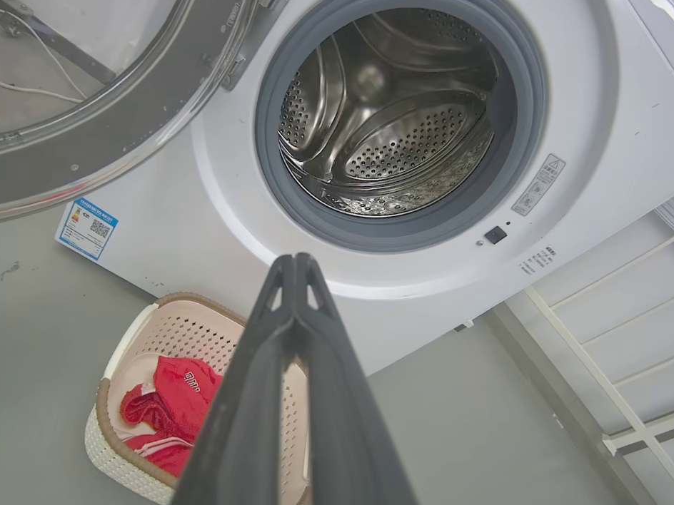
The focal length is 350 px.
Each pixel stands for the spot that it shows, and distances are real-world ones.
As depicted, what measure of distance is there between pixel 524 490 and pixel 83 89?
1393mm

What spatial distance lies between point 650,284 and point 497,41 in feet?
6.112

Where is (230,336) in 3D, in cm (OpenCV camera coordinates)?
(-17.3, 13.6, 55.6)

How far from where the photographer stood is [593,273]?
1.826m

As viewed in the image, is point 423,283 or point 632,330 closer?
point 423,283

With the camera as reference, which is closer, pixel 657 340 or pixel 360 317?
pixel 360 317

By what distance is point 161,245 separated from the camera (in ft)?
1.723

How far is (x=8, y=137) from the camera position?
23.0 cm

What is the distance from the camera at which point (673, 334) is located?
1657 mm

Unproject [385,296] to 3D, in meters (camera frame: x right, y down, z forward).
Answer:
(0.075, 0.070, 0.576)

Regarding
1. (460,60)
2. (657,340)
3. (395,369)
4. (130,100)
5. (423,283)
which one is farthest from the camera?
(657,340)

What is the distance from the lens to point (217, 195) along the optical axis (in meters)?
0.483

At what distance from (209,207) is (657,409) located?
86.06 inches

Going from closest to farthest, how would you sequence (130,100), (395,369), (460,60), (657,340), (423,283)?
(130,100) → (423,283) → (460,60) → (395,369) → (657,340)

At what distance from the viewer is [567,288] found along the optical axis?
1.895 m

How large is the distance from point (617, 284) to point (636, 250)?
176 mm

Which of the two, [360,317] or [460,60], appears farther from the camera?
[460,60]

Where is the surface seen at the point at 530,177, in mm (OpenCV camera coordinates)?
(244, -96, 469)

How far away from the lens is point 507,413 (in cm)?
131.3

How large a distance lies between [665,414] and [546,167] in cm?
191.9

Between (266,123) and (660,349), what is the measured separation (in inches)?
81.74

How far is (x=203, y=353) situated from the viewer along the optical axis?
573 mm

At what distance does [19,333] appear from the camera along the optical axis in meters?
0.445
